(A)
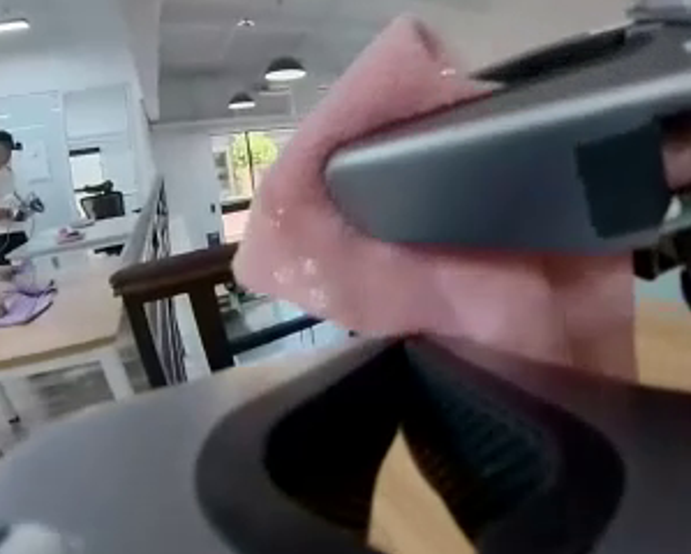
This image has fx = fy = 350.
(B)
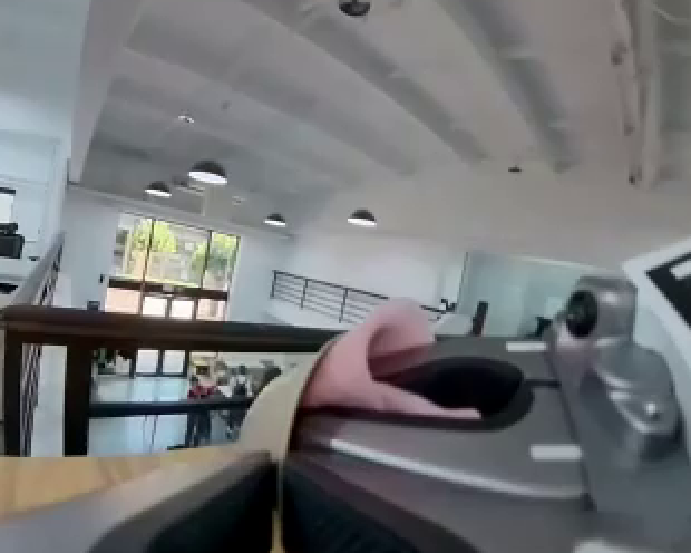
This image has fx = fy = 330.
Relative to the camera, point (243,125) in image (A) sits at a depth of 7.04 metres.
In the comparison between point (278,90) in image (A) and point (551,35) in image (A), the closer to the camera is point (551,35) in image (A).
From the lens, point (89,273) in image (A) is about 1.66 metres away.
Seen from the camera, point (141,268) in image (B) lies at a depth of 6.62 metres.
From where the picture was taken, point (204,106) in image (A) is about 6.78 metres away.
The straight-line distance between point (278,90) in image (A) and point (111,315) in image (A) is 7.14 metres.
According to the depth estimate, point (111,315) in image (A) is 1.16 metres from the camera.
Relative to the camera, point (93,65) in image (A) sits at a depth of 4.09 metres.
